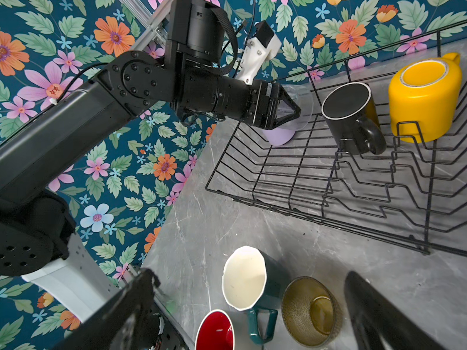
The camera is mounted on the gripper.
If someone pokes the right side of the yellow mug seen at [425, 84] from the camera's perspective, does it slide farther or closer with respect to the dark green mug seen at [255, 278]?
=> closer
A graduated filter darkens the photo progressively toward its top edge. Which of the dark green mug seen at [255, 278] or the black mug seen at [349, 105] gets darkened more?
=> the black mug
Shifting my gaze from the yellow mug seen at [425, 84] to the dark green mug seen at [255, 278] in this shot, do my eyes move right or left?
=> left
